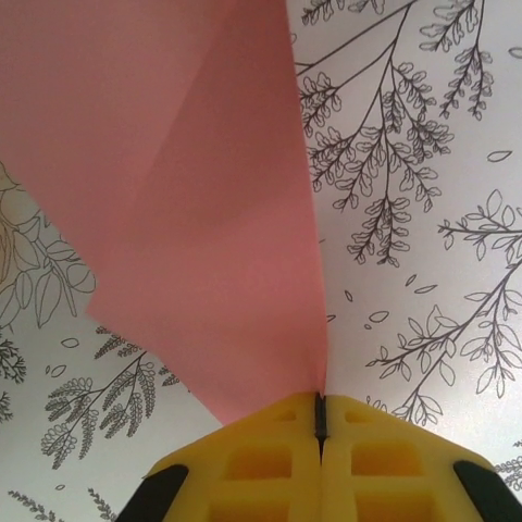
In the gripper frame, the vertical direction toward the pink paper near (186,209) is up.
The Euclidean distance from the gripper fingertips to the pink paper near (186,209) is 6.2 cm.
